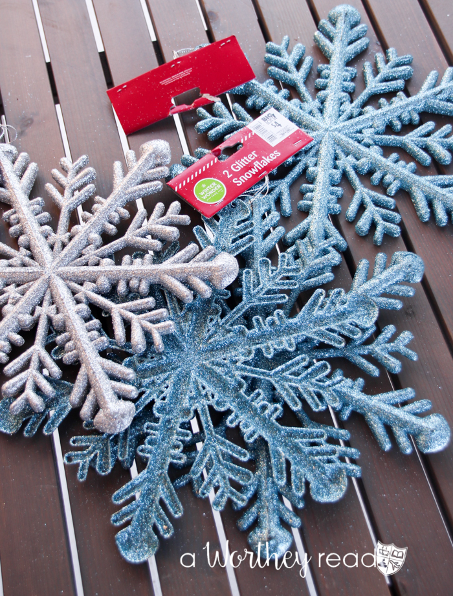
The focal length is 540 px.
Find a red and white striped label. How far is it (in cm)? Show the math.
Position in the image: (241, 164)
Edges: (184, 200), (297, 126)
Size in pixels = sqrt((297 - 184)^2 + (200 - 126)^2) = 135 px
Actual size: about 9.5 cm
Depth = focal length * actual size / size in pixels = 540 * 9.5 / 135 = 38.0 cm
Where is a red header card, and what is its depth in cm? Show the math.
Position in the image: (180, 80)
Edges: (116, 111), (245, 57)
Size in pixels = sqrt((245 - 116)^2 + (111 - 57)^2) = 140 px
Actual size: about 10.9 cm
Depth = focal length * actual size / size in pixels = 540 * 10.9 / 140 = 42.0 cm
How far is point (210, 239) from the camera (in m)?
0.367
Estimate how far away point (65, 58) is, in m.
0.455
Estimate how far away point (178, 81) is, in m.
0.417
